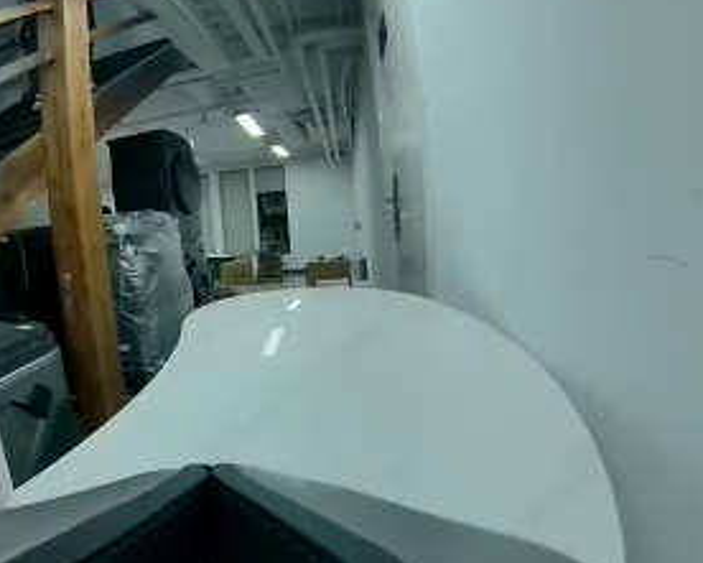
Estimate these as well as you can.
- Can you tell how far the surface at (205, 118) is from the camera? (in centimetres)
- 300.3 centimetres
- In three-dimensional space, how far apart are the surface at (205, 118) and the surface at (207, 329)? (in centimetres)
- 288.0 centimetres
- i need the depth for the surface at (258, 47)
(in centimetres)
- 245.7 centimetres
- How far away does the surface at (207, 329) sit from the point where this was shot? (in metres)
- 0.730 metres
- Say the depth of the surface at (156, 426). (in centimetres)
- 36.3 centimetres
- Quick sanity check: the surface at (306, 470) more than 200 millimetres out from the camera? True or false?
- true
